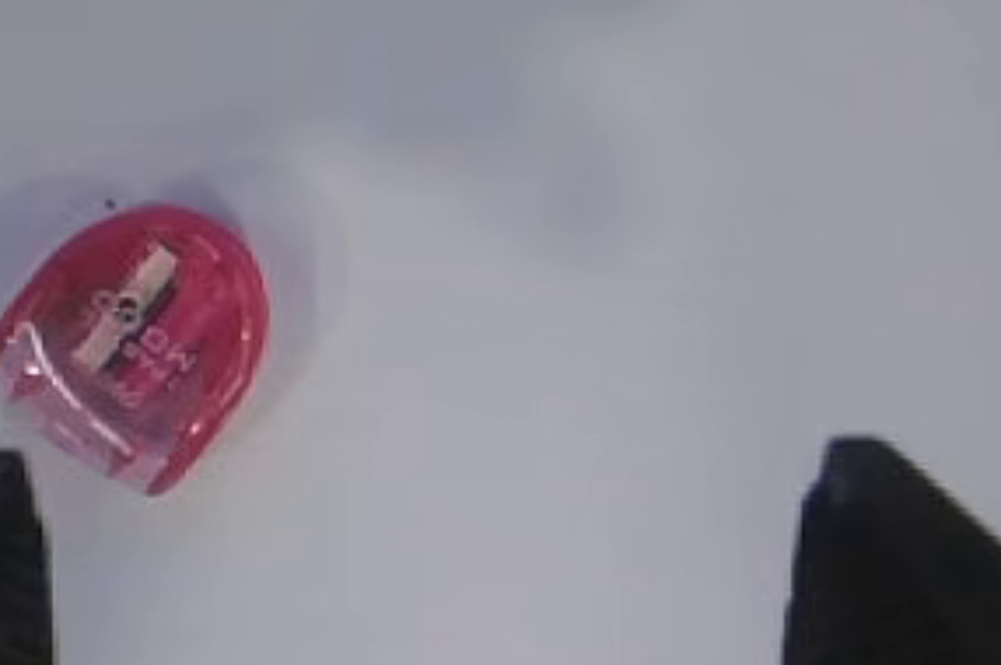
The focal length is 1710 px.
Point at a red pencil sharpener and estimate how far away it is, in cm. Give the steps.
Position in the image: (124, 355)
Edge pixels: (53, 444), (226, 228)
Apparent size = √((226 - 53)² + (444 - 228)²) = 277 px
Real size ≈ 4.2 cm
Distance = focal length · real size / apparent size = 1710 · 4.2 / 277 = 25.9 cm
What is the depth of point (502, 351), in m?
0.28
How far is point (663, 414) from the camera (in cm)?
27.7
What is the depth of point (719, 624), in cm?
27.7
